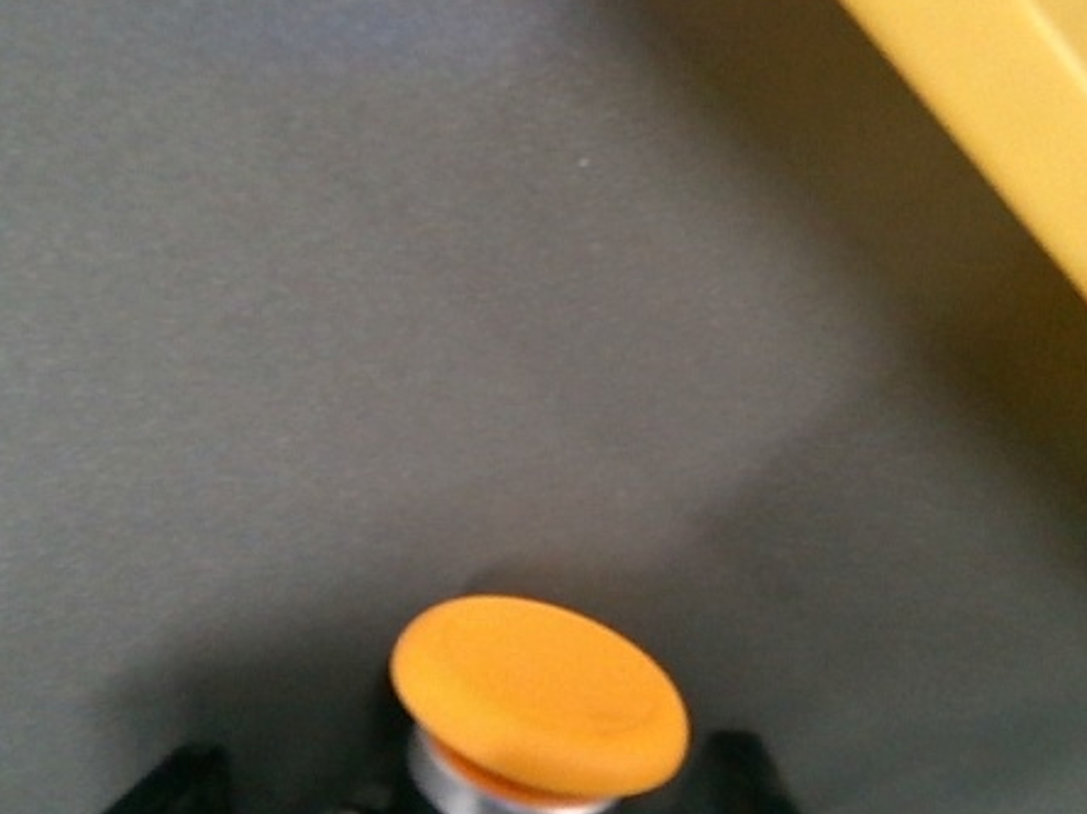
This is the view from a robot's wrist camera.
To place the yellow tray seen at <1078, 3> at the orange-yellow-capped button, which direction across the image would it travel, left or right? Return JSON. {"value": "left"}
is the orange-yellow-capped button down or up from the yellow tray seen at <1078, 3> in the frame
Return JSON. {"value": "down"}
